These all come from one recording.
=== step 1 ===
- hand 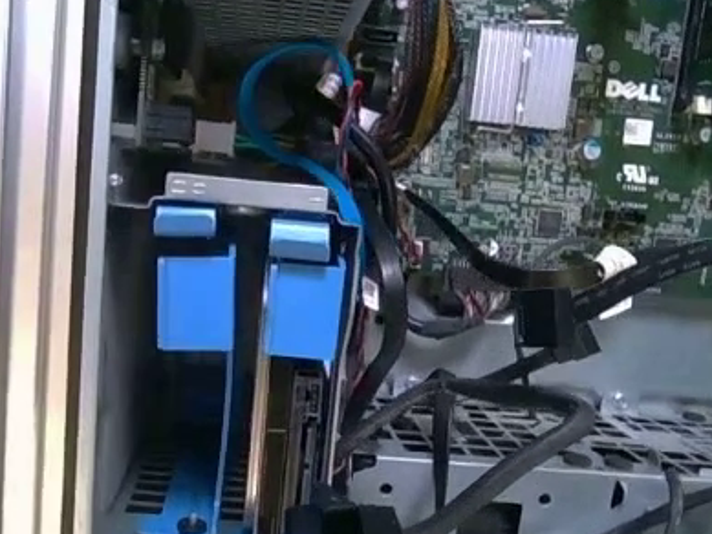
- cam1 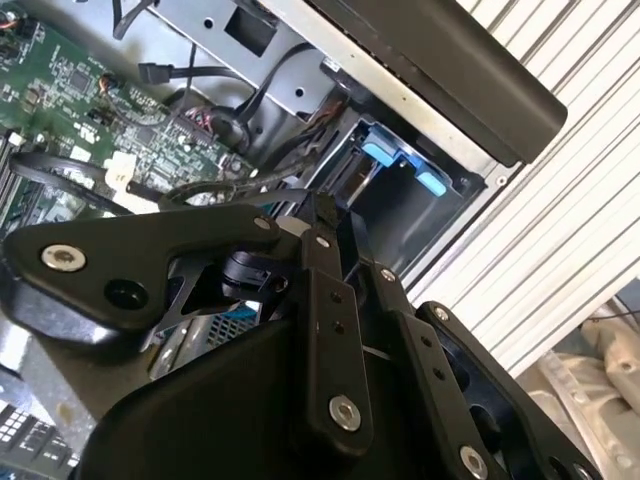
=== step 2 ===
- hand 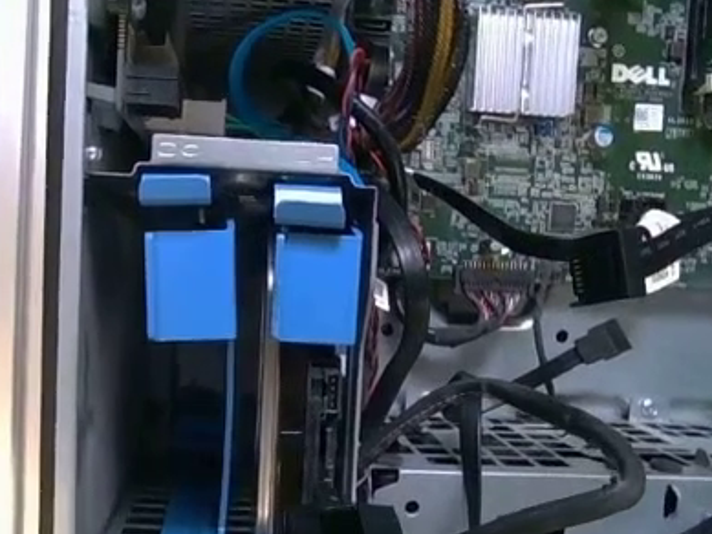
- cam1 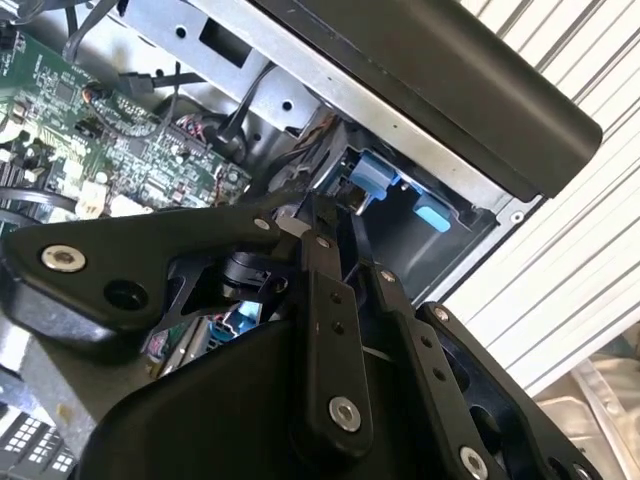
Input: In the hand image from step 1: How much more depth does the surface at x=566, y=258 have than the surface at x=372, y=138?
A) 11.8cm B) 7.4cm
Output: B
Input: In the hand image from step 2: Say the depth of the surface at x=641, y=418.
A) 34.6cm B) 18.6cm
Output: A
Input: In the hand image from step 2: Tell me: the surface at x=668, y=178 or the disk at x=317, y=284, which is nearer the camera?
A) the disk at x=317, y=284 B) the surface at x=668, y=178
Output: A
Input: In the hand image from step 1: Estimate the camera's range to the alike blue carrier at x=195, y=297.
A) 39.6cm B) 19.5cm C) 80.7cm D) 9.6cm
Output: B
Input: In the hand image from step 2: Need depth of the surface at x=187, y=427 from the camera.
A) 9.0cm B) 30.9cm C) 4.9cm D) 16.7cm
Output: B
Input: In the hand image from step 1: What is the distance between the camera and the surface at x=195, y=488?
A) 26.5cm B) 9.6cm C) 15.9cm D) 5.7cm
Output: A
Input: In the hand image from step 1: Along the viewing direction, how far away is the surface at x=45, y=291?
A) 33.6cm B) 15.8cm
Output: A
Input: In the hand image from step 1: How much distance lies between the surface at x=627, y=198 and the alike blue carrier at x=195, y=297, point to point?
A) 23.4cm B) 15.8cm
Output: A
